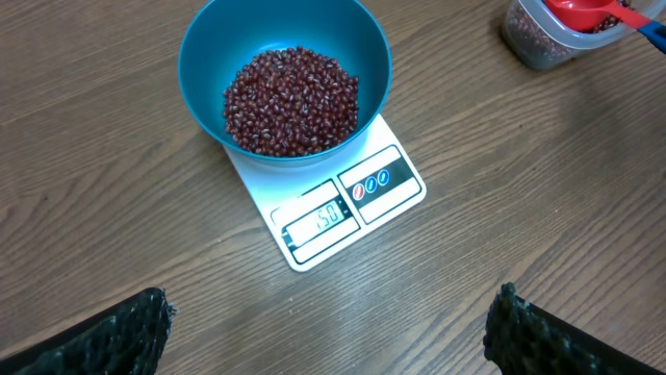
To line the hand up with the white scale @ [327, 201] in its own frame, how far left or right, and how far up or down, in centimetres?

It's 0.6cm to the left and 8.0cm down in the gripper's frame.

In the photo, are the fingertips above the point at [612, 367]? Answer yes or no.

Yes.

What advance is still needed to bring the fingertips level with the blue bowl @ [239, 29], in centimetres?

About 27.3cm along the axis.

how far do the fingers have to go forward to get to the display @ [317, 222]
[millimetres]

About 200mm, forward only.

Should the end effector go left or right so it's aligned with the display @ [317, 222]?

Left, judging by the image.

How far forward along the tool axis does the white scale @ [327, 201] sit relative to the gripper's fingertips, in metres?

Approx. 0.212m.

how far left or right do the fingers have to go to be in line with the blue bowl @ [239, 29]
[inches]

About 3.4in to the left, I think.

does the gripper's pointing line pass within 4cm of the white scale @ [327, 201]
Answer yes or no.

No

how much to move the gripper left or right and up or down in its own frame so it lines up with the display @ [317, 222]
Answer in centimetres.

The in-plane displacement from the gripper axis to the display @ [317, 222] amounts to 1.5cm to the left and 9.5cm down.

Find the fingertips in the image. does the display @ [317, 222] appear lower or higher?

The display @ [317, 222] is higher in the image.

